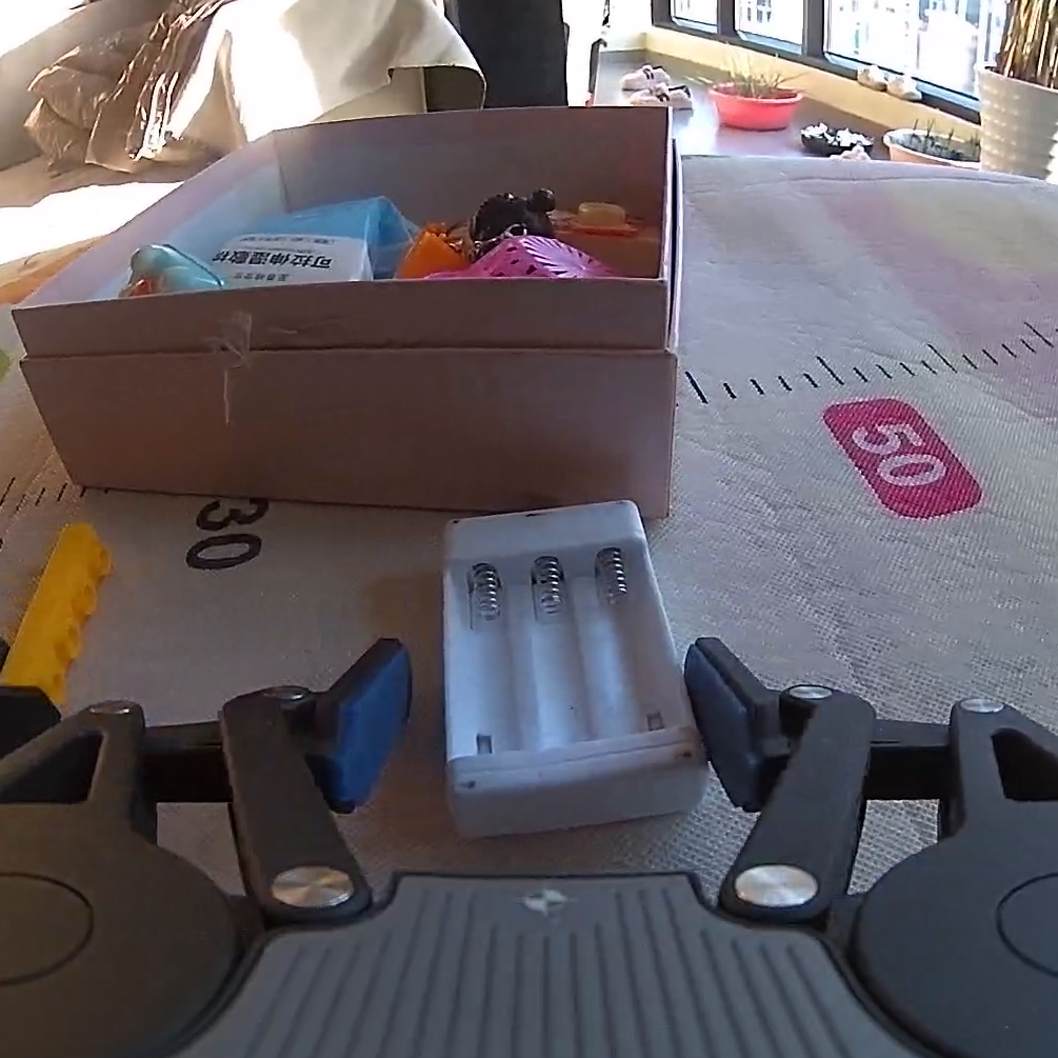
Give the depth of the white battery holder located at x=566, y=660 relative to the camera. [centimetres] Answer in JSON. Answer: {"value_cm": 13.8}
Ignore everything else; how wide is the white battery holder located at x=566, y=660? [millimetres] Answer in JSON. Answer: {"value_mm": 42}
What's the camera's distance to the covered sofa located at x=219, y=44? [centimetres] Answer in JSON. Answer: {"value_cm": 77.2}
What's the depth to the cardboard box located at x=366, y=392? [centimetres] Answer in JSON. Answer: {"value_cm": 19.3}
